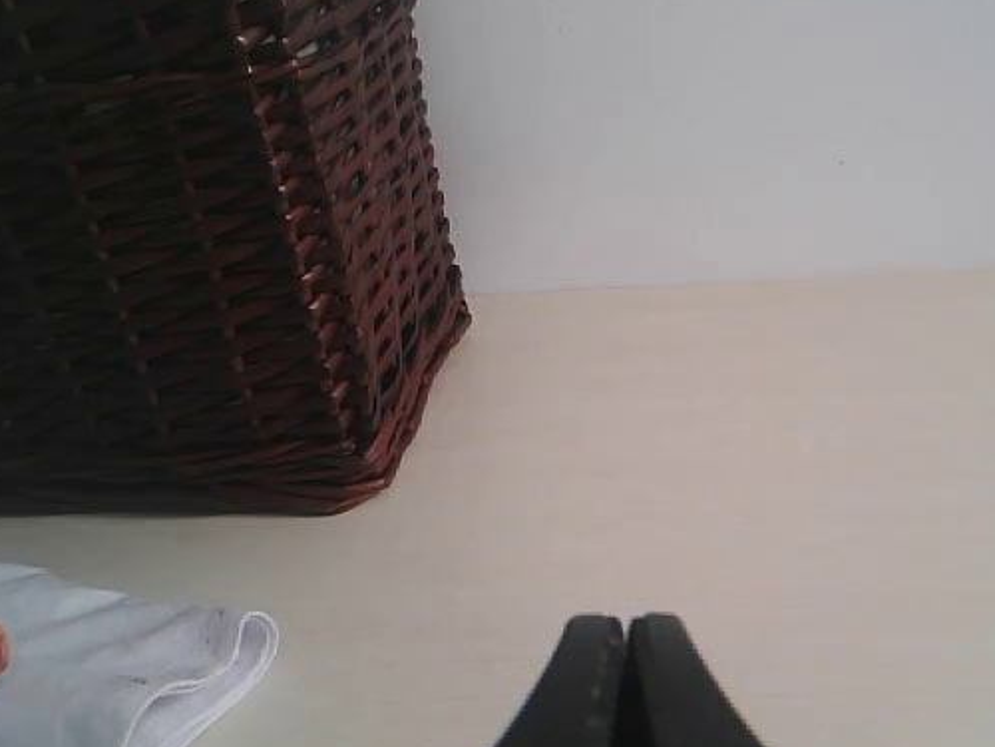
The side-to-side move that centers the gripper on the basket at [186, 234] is 178 millimeters to the left.
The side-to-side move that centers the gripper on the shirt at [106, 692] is 185 millimeters to the left.
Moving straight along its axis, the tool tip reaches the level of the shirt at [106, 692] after 205 millimeters.
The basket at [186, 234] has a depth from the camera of 416 millimeters.
